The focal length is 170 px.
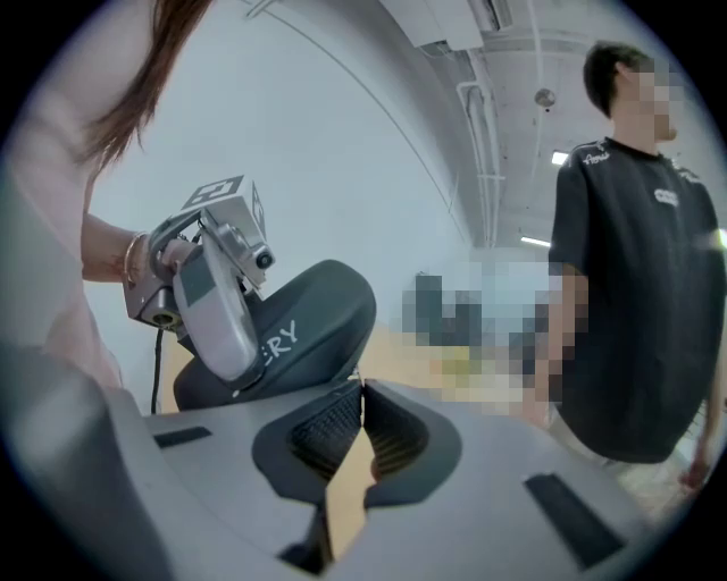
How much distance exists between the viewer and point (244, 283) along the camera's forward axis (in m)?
0.145

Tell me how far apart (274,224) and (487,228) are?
171.02 inches

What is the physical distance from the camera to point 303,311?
0.341ft

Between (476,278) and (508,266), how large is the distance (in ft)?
3.074

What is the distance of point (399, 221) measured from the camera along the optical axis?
130.3cm

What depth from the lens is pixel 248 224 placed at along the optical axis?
13.6 cm

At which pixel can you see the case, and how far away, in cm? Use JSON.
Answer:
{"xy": [308, 329], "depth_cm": 10.0}

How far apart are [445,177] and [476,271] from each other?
3.476 metres

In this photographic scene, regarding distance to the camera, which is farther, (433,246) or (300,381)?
(433,246)

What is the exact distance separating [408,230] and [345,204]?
0.741m

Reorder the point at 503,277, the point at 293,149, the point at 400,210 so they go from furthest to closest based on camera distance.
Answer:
1. the point at 503,277
2. the point at 400,210
3. the point at 293,149

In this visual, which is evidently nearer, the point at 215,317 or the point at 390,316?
the point at 215,317

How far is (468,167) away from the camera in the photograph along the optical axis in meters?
2.186

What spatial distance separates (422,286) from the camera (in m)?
1.833

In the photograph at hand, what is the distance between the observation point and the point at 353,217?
3.110 feet

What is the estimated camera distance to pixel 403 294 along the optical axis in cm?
166.8

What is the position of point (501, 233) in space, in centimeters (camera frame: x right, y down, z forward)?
(368.6, -162.7, 376.8)

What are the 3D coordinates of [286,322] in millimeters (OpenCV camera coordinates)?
(-48, 18, 100)
